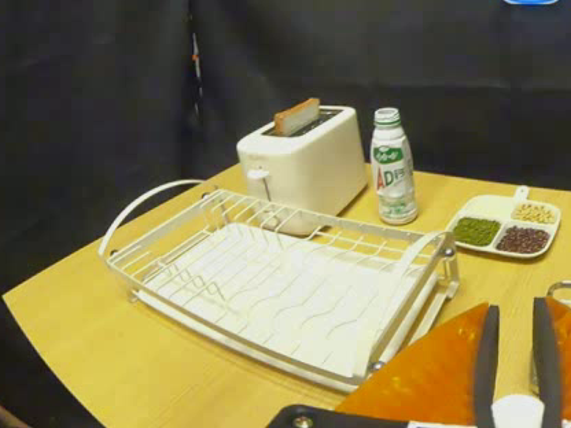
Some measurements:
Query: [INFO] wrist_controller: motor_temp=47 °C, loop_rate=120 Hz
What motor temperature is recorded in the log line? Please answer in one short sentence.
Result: The recorded motor temperature is 47 °C.
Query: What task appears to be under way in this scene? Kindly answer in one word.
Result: Toasting
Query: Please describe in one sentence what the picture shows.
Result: A robot gripper is positioned over a wooden table that holds an empty white dish rack, a white toaster with a slice of bread in it, a white bottle with a green cap, and a divided dish of beans and grains, against a dark curtain.
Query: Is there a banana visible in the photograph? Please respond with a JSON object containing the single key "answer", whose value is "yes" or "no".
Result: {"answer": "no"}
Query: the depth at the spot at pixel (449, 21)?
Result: 73.7 centimetres
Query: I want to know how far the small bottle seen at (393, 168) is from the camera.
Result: 65.0 centimetres
